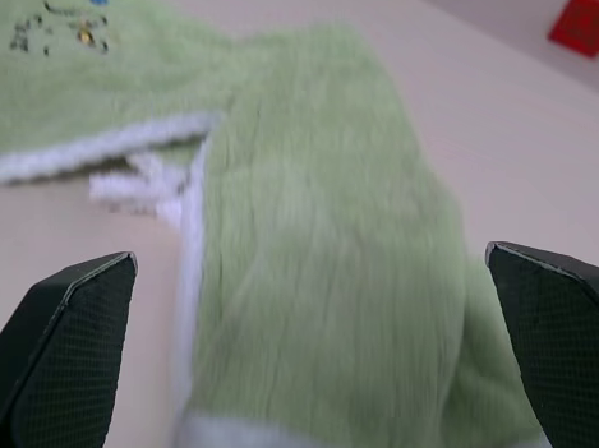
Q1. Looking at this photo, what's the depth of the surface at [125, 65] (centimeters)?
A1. 25.9

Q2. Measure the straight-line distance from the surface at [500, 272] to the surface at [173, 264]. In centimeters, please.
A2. 11.2

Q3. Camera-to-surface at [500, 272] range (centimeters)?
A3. 10.3

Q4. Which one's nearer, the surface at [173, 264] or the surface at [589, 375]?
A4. surface at [589, 375]

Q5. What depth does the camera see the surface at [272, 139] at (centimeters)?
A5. 21.3

